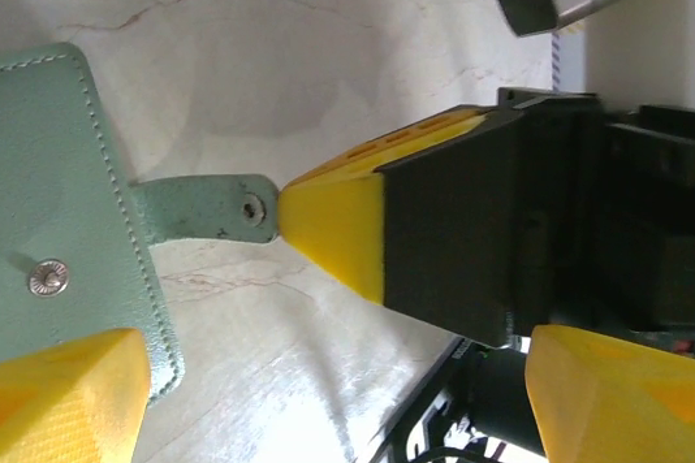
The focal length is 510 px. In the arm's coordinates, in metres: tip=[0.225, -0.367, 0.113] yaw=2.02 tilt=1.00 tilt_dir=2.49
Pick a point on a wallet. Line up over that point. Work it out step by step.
Wallet: at (14, 186)
Going straight down, the gripper lands at: (89, 277)
Error right in the image ≈ -0.018 m
Error up in the image ≈ 0.027 m
Image right, in the arm's axes = (cos(yaw), sin(yaw)) = (cos(2.02), sin(2.02)) = (-0.434, 0.901)
Image up, in the arm's axes = (-sin(yaw), cos(yaw)) = (-0.901, -0.434)
Move = error right × image right + error up × image up = -0.018 × (-0.434, 0.901) + 0.027 × (-0.901, -0.434) = (-0.017, -0.028) m
New position = tip + move = (0.225, -0.367) + (-0.017, -0.028) = (0.208, -0.395) m
Distance to move = √((-0.017)² + (-0.028)²) = 0.033 m
Lined up before the move (within 0.02 m)? 0.033 ≥ 0.02, so no
